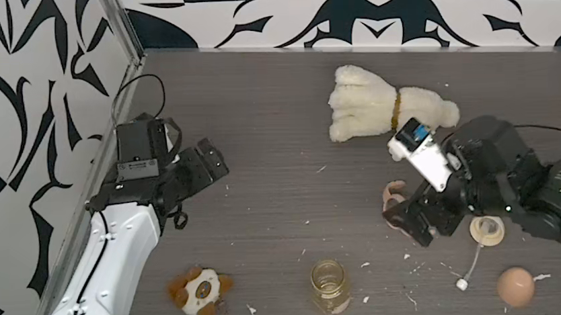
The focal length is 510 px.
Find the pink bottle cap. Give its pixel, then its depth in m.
(515, 287), 0.841 m
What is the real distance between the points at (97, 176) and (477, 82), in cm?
86.7
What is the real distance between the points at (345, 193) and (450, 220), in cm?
37.3
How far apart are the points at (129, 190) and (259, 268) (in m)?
0.363
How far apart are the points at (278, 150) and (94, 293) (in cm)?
60.7
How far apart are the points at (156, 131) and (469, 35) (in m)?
0.809
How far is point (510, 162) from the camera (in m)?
0.545
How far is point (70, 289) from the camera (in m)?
0.471
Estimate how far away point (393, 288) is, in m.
0.880
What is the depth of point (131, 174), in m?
0.654
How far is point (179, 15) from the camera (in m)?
1.186
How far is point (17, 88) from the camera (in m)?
0.855
